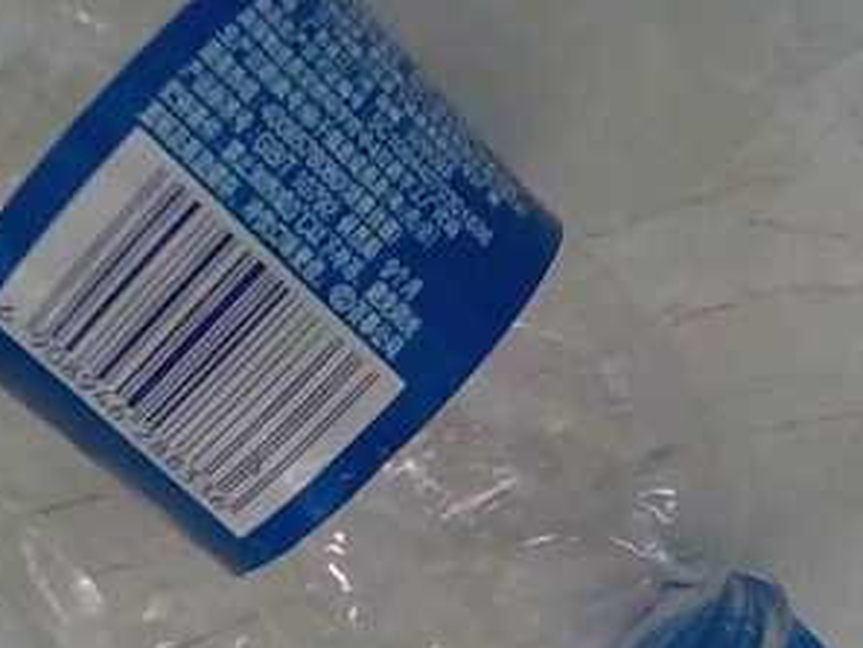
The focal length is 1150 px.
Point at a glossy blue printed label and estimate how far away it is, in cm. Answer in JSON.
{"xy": [258, 264], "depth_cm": 10.3}
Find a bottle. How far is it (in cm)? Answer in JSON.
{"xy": [91, 10], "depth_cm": 14.9}
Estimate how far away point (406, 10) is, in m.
0.147
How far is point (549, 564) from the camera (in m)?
0.168
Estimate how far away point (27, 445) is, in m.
0.167
